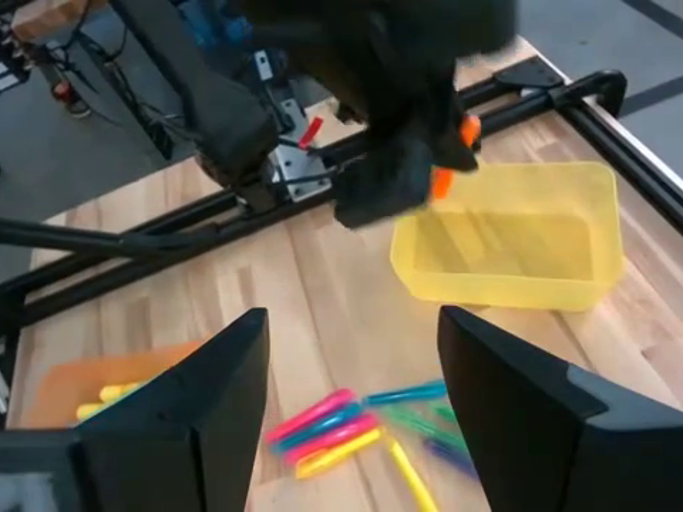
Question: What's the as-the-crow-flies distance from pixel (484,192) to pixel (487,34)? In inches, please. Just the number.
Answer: 11.1

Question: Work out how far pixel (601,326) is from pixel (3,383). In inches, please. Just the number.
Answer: 25.1

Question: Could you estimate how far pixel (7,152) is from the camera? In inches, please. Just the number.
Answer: 95.0

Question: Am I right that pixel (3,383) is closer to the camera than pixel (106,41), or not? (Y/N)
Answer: Y.

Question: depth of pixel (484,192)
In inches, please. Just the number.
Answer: 19.4

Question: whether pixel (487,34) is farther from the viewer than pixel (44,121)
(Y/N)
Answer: N.

